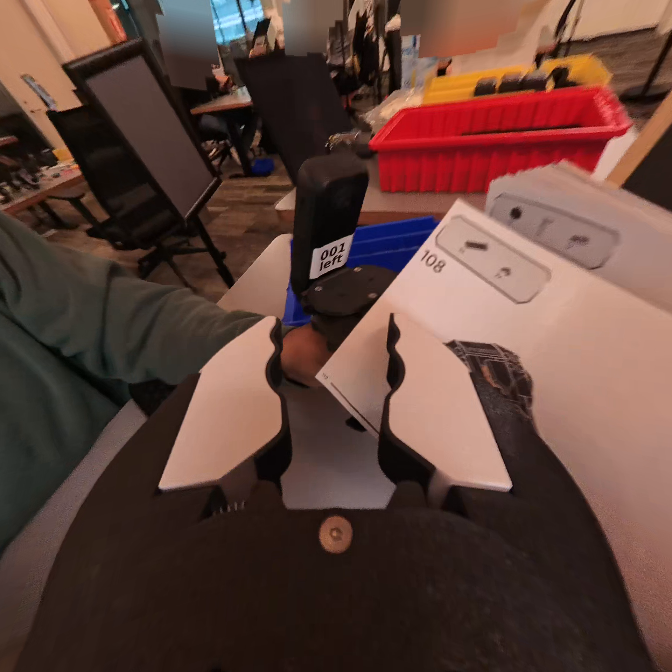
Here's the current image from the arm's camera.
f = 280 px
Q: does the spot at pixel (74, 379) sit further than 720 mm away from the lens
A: no
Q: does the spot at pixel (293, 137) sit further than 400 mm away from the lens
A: yes
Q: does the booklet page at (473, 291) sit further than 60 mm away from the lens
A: yes
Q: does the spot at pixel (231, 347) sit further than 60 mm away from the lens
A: yes
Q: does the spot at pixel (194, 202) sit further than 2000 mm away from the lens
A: no
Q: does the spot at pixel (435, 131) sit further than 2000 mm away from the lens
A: no
